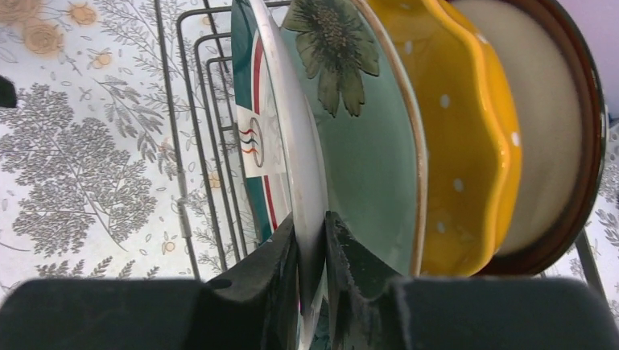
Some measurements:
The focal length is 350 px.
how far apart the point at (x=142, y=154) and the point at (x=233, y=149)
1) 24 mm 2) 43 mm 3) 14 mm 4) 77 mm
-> 4
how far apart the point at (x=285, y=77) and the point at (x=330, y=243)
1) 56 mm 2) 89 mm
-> 1
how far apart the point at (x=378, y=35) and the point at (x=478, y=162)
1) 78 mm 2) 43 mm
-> 1
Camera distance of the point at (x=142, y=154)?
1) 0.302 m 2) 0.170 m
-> 1
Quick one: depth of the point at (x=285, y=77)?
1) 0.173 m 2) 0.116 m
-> 2
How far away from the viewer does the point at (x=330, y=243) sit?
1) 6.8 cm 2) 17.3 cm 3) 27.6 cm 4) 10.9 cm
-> 4
